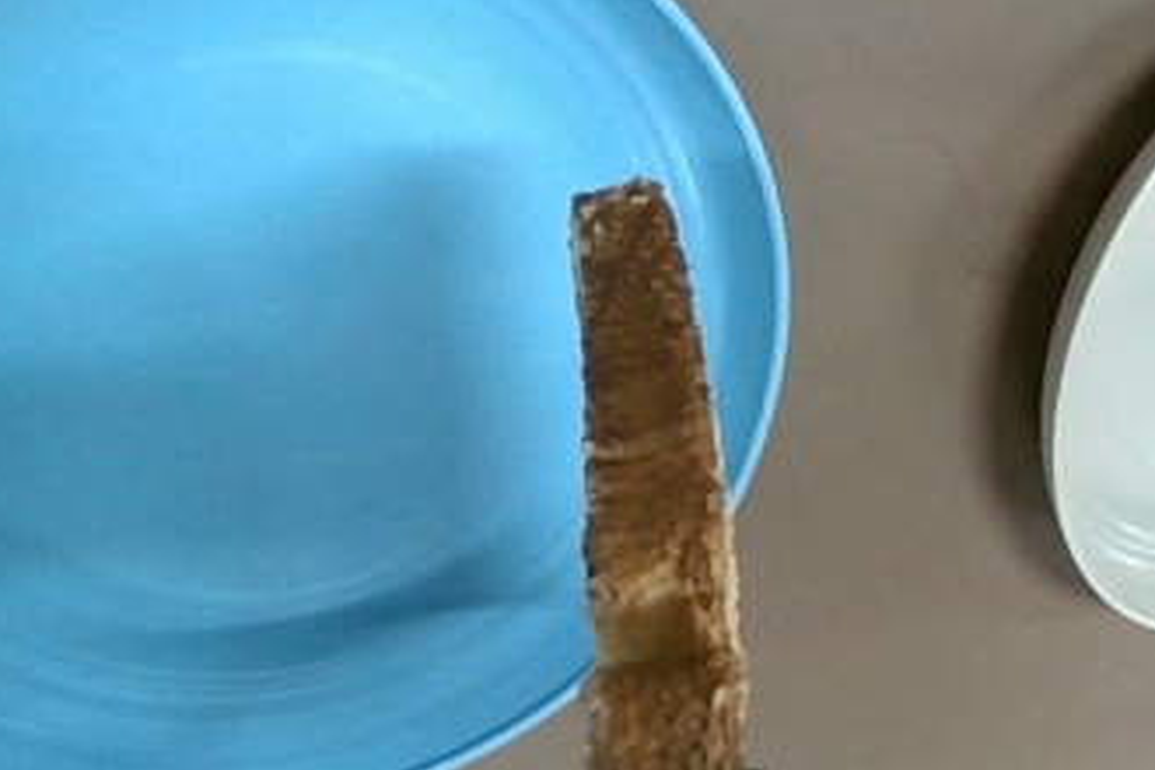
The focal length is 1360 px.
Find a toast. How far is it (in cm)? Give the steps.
Position in the image: (652, 540)
Edge pixels: (592, 674), (742, 669)
Size in pixels = √((742 - 592)² + (674 - 669)²) = 150 px
Real size ≈ 1.5 cm
Depth = focal length · real size / size in pixels = 1360 · 1.5 / 150 = 13.6 cm
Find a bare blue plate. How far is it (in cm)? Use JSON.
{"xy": [138, 365], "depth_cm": 25.4}
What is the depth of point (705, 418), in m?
0.16
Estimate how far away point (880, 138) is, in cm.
32.1
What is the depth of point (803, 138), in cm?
31.1
